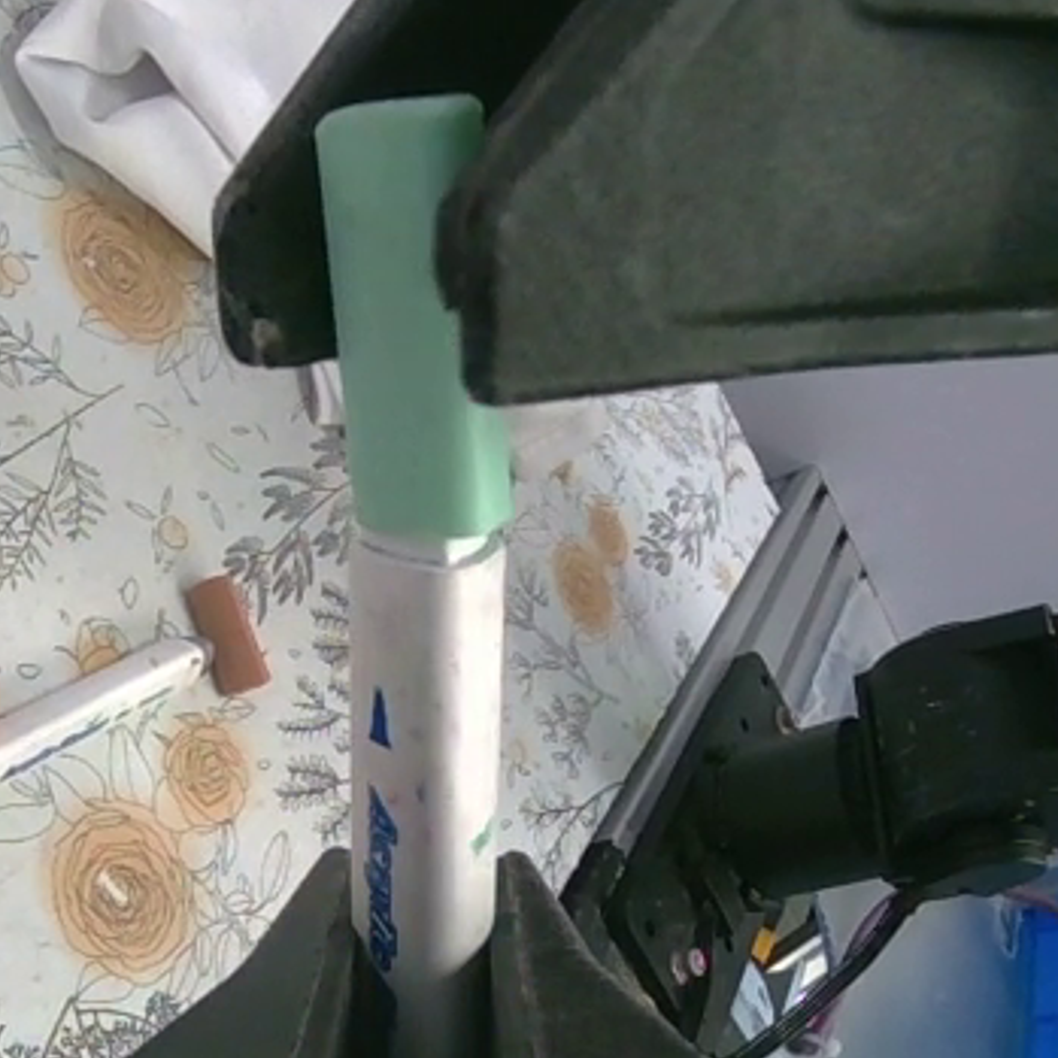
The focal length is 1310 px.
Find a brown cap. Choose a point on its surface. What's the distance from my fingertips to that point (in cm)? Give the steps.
Where the fingertips would meet: pixel (425, 878), depth ≈ 14.9 cm
Brown cap: pixel (225, 635), depth ≈ 33.9 cm
Ahead = object depth − fingertip depth = 33.9 − 14.9 = 19.0 cm
Right of the fingertips ≈ -5.5 cm
Down from the fingertips ≈ -3.8 cm
Distance = √(ahead² + right² + down²) = √(19.0² + (-5.5)² + (-3.8)²) = 20.1 cm
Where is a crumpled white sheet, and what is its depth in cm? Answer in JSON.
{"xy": [159, 74], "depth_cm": 37.1}
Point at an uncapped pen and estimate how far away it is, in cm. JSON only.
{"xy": [22, 741], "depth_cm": 27.6}
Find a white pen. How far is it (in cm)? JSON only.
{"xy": [422, 726], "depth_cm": 10.1}
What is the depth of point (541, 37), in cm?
10.4
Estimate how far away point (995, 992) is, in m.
0.75
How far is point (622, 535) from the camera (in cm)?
54.8
